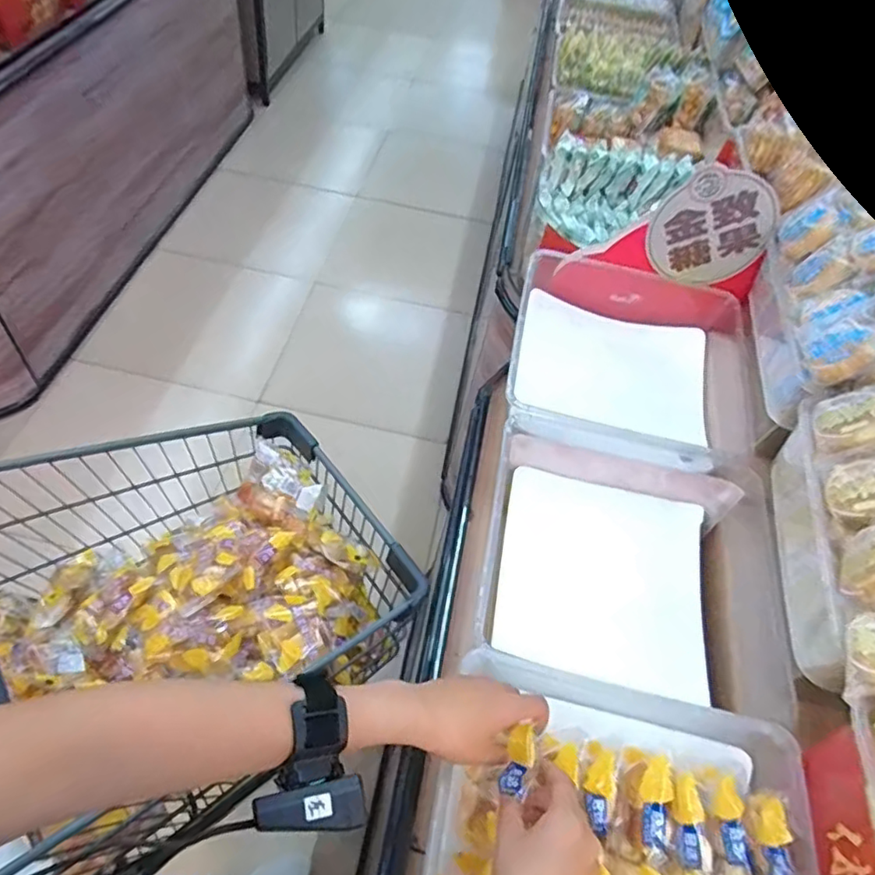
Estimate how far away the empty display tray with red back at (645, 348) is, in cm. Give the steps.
Edges: (514, 336), (751, 390)
Real span ≈ 34.3 cm
Span in the image = √((751 − 514)² + (390 − 336)²) = 243 px
Focal length ≈ 600 px
Depth = focal length × real span / span in the image = 600 × 34.3 / 243 = 84.7 cm
